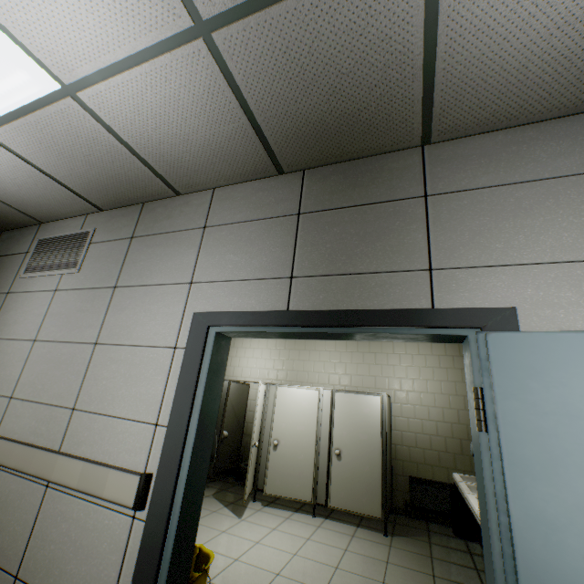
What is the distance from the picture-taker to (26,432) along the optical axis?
7.39ft

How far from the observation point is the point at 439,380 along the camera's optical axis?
18.8 feet

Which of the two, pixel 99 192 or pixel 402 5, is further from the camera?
pixel 99 192

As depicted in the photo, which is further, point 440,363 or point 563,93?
point 440,363

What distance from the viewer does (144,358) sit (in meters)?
2.09

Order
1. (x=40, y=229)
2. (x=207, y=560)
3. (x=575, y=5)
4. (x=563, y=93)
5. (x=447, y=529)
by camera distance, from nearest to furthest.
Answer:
1. (x=575, y=5)
2. (x=563, y=93)
3. (x=207, y=560)
4. (x=40, y=229)
5. (x=447, y=529)

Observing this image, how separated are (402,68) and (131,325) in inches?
94.5

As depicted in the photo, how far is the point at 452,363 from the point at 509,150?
5027mm

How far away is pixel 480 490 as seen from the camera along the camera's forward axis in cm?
127

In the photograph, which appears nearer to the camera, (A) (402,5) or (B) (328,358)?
(A) (402,5)

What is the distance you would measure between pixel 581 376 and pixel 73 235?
3.97 meters

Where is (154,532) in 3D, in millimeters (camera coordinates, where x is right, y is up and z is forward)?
(-747, -1308, 1588)

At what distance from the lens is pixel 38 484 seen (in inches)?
79.7

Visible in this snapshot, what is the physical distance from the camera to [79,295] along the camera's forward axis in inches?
104

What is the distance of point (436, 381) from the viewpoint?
5.74 meters

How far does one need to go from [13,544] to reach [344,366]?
5.46 meters

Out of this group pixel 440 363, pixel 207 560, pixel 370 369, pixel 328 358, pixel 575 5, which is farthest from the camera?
pixel 328 358

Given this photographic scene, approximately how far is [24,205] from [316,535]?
211 inches

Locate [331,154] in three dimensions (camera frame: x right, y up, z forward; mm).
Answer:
(274, 947, 2014)

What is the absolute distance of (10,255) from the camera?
3.40 meters

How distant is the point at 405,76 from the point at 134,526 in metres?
2.86

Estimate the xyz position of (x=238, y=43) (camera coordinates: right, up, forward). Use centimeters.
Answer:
(-26, 122, 144)

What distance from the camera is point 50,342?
2545mm
